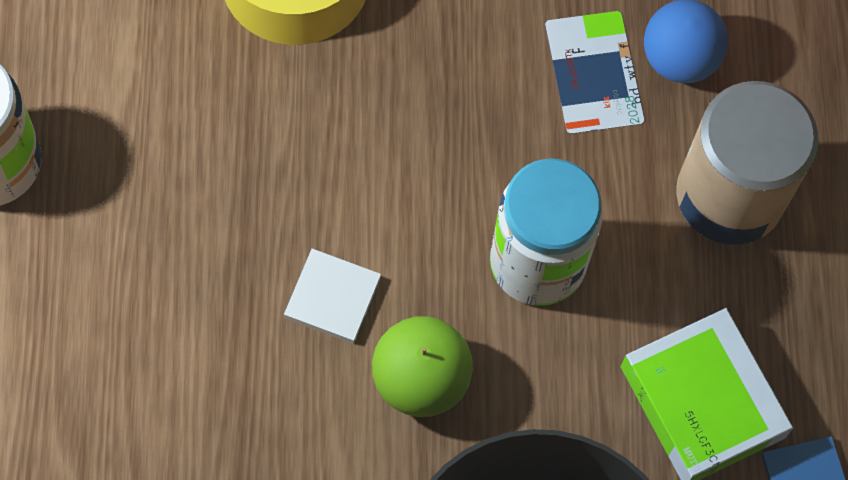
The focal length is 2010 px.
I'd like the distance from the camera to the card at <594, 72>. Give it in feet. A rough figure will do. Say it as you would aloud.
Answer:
five feet
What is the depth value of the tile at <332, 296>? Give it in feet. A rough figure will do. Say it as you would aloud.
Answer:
four feet
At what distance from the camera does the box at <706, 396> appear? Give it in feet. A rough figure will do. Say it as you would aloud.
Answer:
four feet
